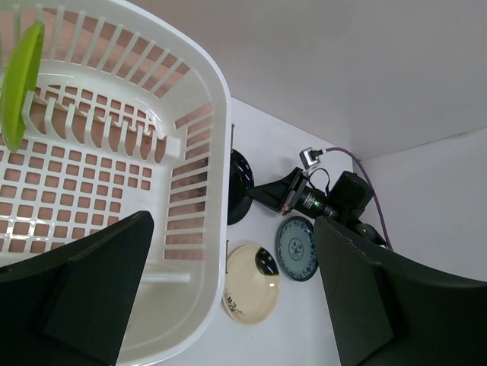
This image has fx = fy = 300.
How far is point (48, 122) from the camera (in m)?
0.381
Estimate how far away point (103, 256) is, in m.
0.101
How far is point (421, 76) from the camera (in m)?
0.581
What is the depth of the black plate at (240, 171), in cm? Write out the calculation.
Real size ≈ 13.2 cm
Edge pixels: (239, 220), (243, 156)
Size in pixels = √((243 − 239)² + (220 − 156)²) = 64 px
Depth = focal length × real size / size in pixels = 300 × 13.2 / 64 = 61.9 cm
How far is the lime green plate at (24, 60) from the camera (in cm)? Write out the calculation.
Real size ≈ 12.4 cm
Edge pixels: (5, 143), (33, 25)
Size in pixels = √((33 − 5)² + (143 − 25)²) = 121 px
Depth = focal length × real size / size in pixels = 300 × 12.4 / 121 = 30.7 cm
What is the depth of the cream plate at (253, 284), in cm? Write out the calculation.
Real size ≈ 15.4 cm
Edge pixels: (248, 324), (257, 244)
Size in pixels = √((257 − 248)² + (324 − 244)²) = 81 px
Depth = focal length × real size / size in pixels = 300 × 15.4 / 81 = 57.0 cm
